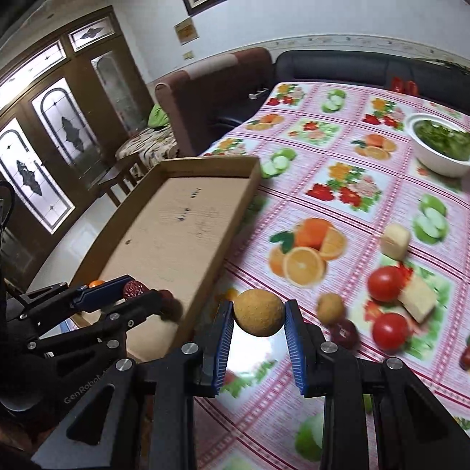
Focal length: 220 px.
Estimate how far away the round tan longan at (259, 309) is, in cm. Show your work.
True size ≈ 2.6 cm
Endpoints: (259, 288), (259, 337)
Apparent size = 337 - 288 = 49 px
Depth = focal length * true size / apparent size = 220 * 2.6 / 49 = 11.7 cm
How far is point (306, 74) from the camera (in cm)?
113.4
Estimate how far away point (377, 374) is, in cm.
6.4
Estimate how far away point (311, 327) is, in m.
0.093
